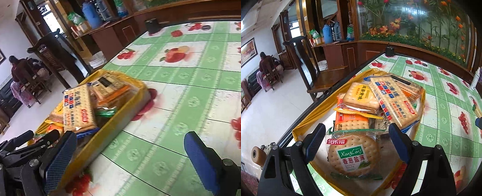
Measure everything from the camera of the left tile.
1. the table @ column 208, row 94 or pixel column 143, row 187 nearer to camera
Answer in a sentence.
From the camera's viewpoint, the closer of the table @ column 208, row 94 and pixel column 143, row 187 is pixel column 143, row 187.
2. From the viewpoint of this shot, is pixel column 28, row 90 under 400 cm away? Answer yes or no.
Yes
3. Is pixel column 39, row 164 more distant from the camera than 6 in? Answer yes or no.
No
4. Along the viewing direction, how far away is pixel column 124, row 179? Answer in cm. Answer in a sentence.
Pixel column 124, row 179 appears at a camera distance of 19.0 cm.
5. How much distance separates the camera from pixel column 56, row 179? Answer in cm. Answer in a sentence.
The distance from the camera to pixel column 56, row 179 is 7.4 cm.
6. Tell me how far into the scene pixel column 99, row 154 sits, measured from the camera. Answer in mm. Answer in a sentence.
The estimated depth of pixel column 99, row 154 from the camera is 246 mm.
